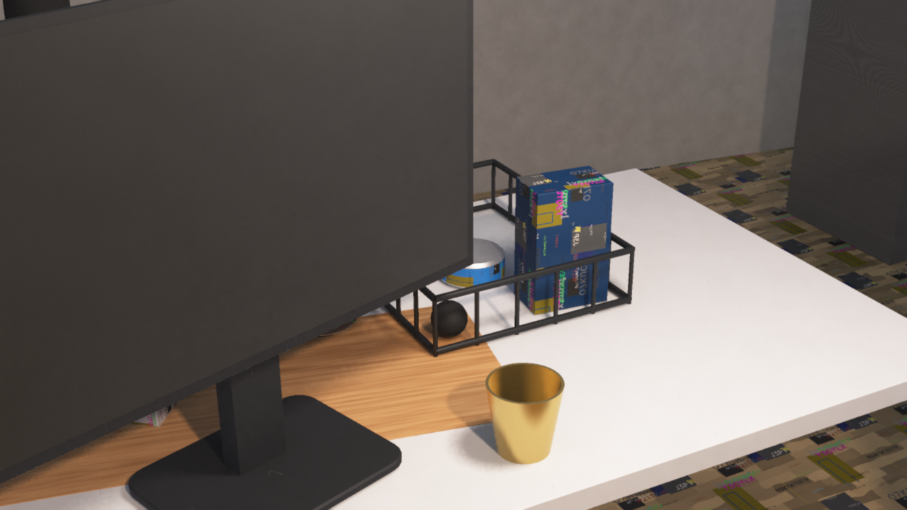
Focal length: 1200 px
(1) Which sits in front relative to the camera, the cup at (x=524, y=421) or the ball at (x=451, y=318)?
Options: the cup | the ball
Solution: the cup
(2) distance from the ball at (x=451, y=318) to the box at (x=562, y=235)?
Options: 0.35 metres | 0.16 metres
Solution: 0.16 metres
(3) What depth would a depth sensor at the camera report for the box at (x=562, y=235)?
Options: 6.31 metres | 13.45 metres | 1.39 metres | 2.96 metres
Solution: 1.39 metres
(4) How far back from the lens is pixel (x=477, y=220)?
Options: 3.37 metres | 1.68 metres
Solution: 1.68 metres
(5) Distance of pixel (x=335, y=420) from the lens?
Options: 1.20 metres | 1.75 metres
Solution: 1.20 metres
